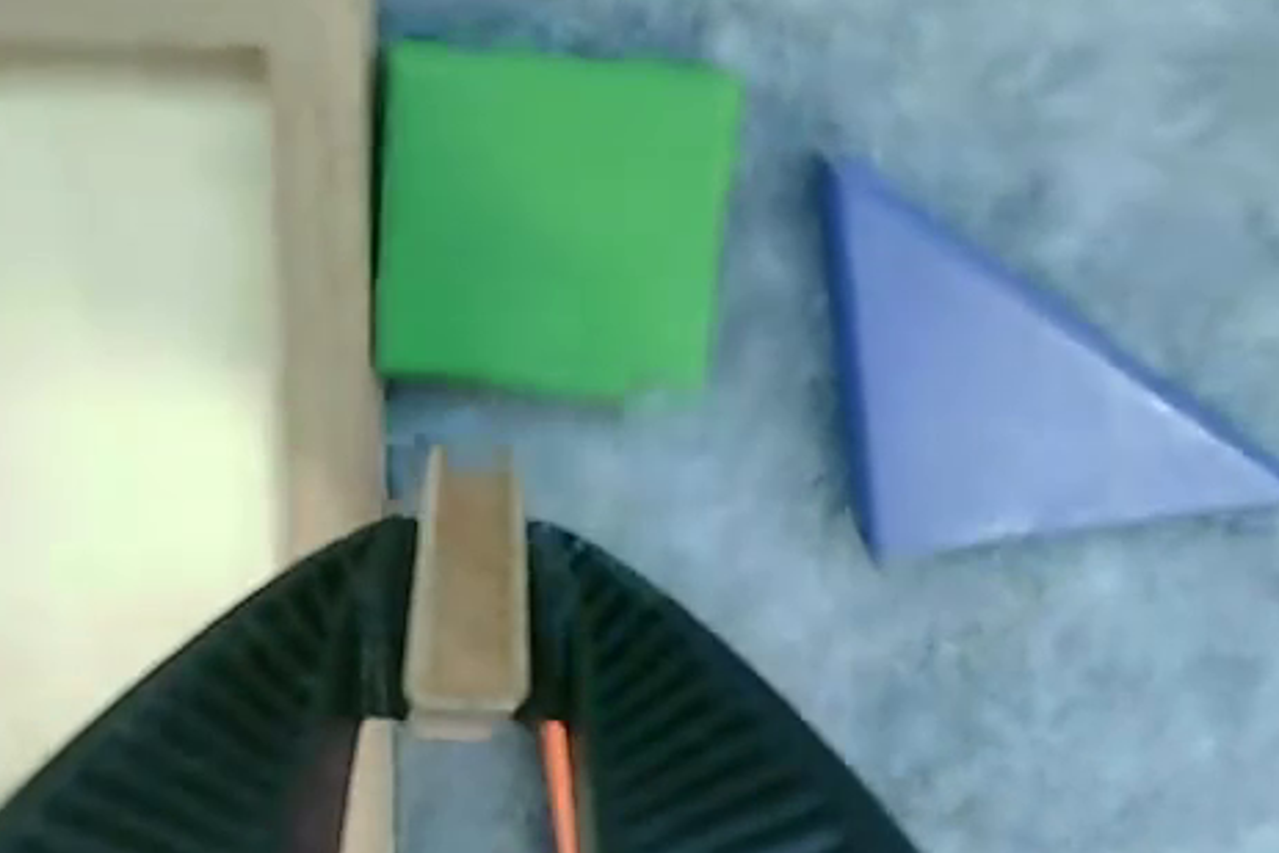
Operator: With the gripper camera view in mind, would the green square be wider than 0.06 meters? Yes or no?
Robot: no
Operator: Going by the photo, to move the square wooden tray at (321, 211) to where the green square is, would you go right or left?
Robot: right
Operator: Move the blue-violet triangle, not the camera: which way, horizontally, gets it centred in the image?
Robot: left
